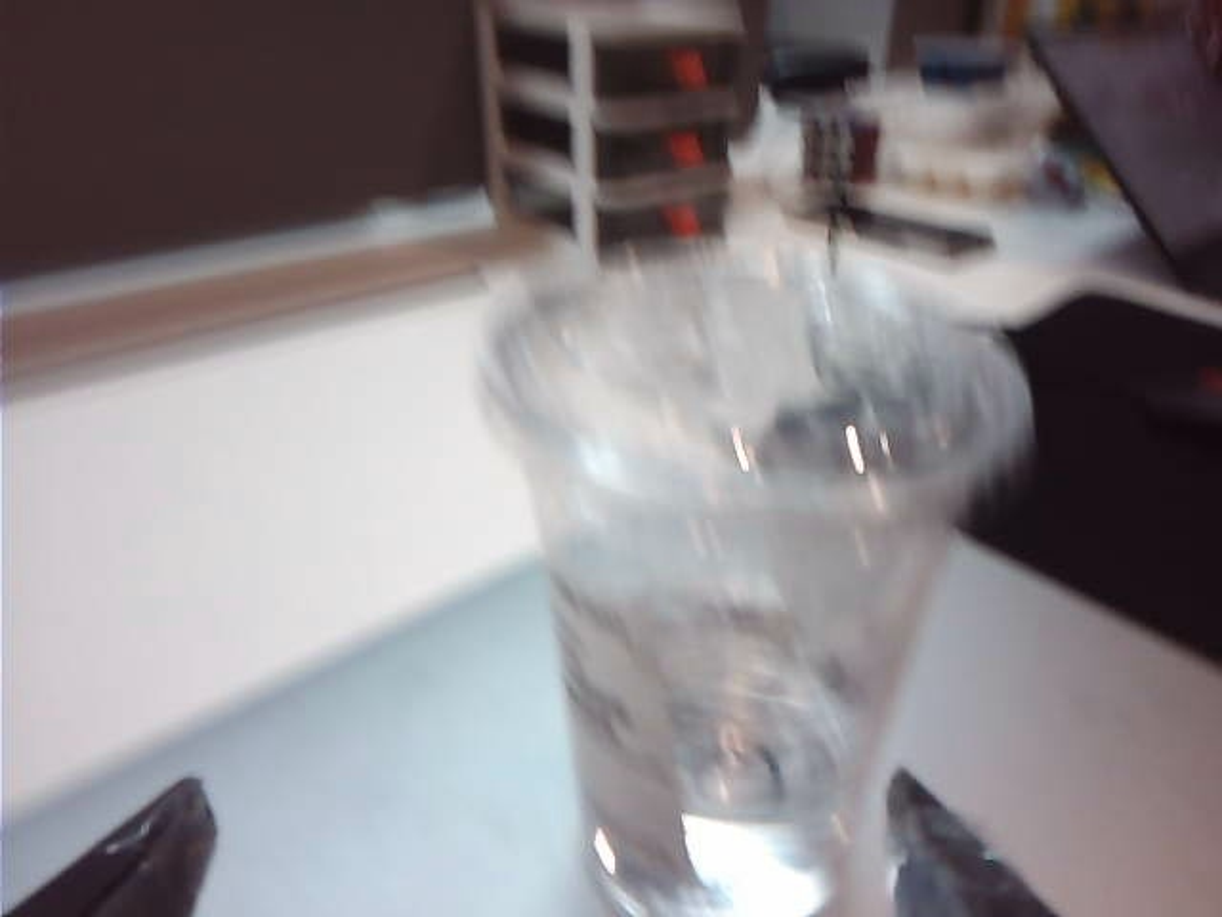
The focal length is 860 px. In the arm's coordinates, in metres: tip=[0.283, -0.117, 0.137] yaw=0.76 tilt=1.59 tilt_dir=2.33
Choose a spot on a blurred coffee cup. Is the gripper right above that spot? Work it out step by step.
Blurred coffee cup: at (745, 574)
Going straight down, the gripper lands: below the image
Error right in the image ≈ 0.026 m
Error up in the image ≈ 0.044 m
Image right, in the arm's axes = (cos(yaw), sin(yaw)) = (cos(0.76), sin(0.76)) = (0.725, 0.689)
Image up, in the arm's axes = (-sin(yaw), cos(yaw)) = (-0.689, 0.725)
Move = error right × image right + error up × image up = 0.026 × (0.725, 0.689) + 0.044 × (-0.689, 0.725) = (-0.011, 0.050) m
Target = tip + move = (0.283, -0.117) + (-0.011, 0.050) = (0.272, -0.067) m
Distance to move = √((-0.011)² + 0.050²) = 0.051 m
Lined up (within 0.02 m)? 0.051 ≥ 0.02, so no
